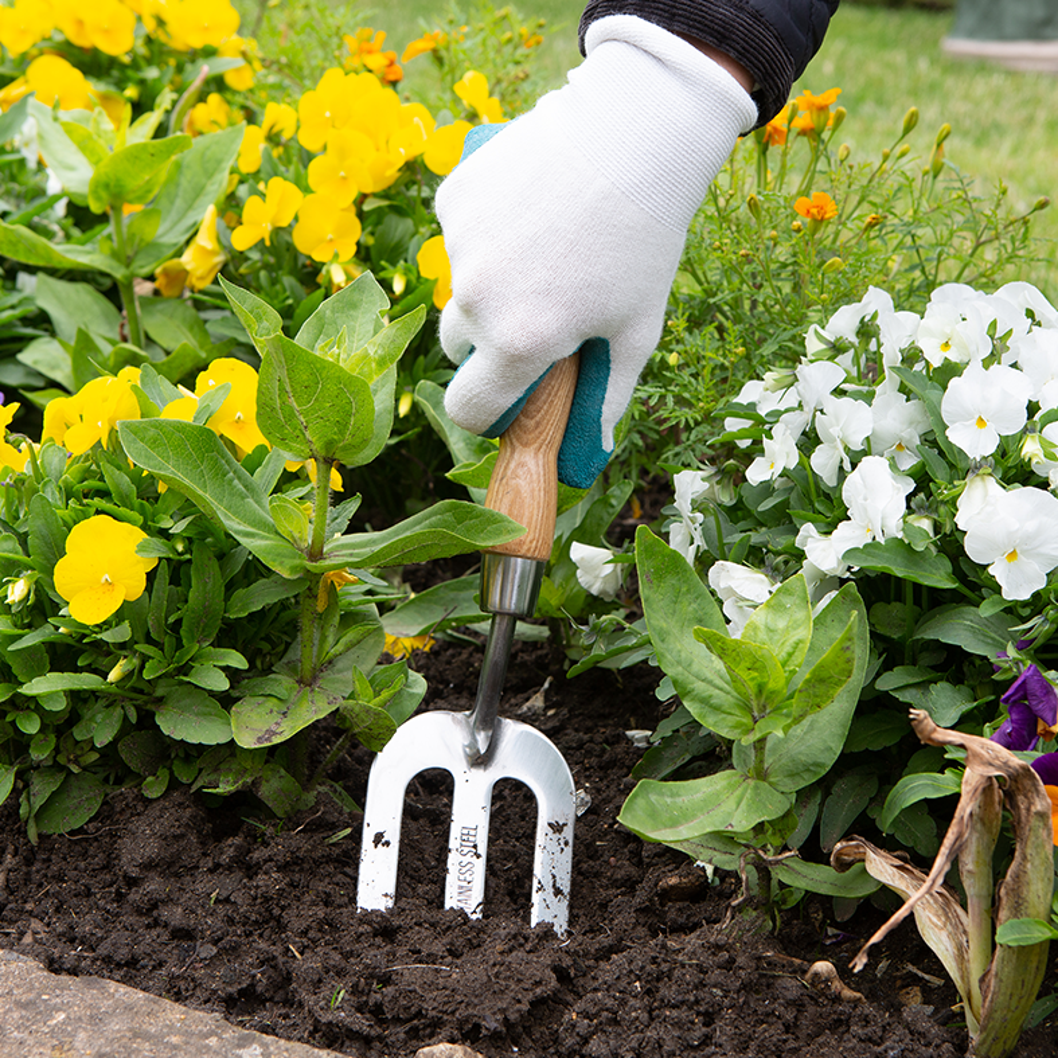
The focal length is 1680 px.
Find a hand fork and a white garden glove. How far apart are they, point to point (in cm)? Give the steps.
Hand fork: pixel (481, 726), depth ~ 69.3 cm
White garden glove: pixel (582, 229), depth ~ 65.9 cm
Offset in the image plane ~ 20.3 cm
Depth offset = 69.3 - 65.9 = 3.4 cm
Straight-line distance = sqrt(offset in the image plane**2 + depth offset**2) = sqrt(20.3**2 + 3.4**2) = 20.6 cm
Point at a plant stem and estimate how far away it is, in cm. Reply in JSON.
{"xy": [127, 282], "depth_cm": 89.6}
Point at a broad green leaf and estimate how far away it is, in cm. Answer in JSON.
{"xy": [679, 640], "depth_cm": 62.2}
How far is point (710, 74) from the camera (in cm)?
66.2
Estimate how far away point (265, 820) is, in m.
0.70
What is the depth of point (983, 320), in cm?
68.1
